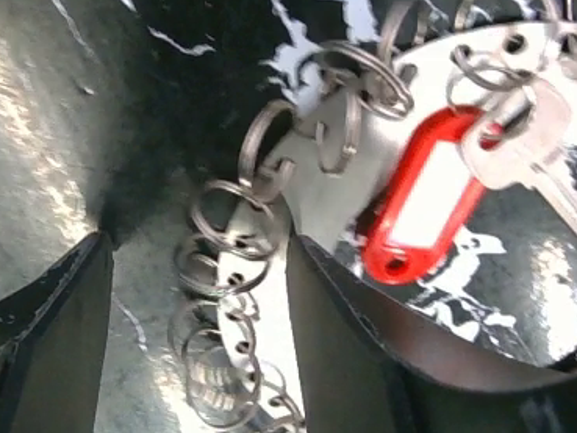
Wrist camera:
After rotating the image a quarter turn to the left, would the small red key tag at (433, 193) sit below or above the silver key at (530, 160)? below
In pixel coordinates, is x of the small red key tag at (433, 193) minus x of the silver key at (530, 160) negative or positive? negative
